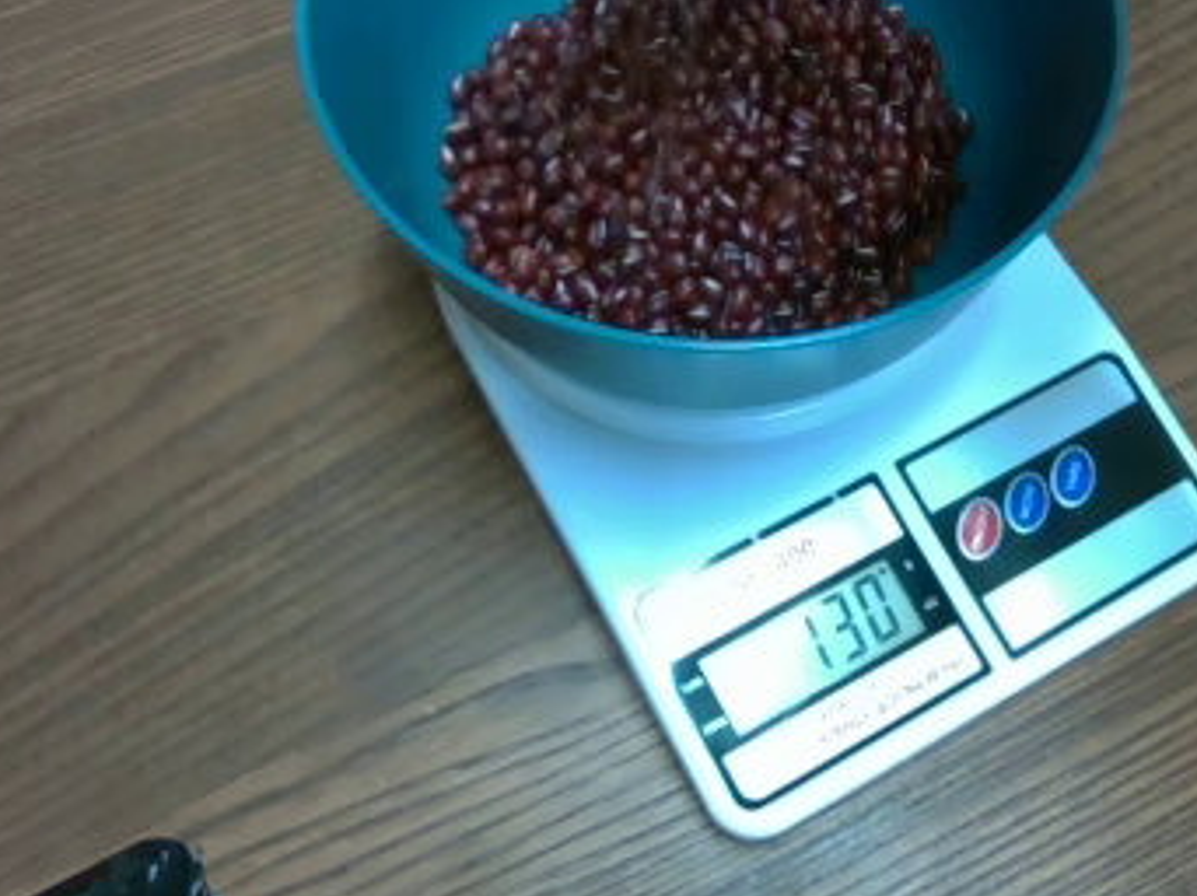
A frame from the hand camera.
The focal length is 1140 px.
**Question:** What does the display near (855, 621) measure across?
**Answer:** About 0.8 inches.

**Question:** What's the camera depth reading for the white scale?
**Answer:** Roughly 10.8 inches from the viewpoint.

**Question:** The display near (855, 621) — real length?
**Answer:** About 2.0 inches.

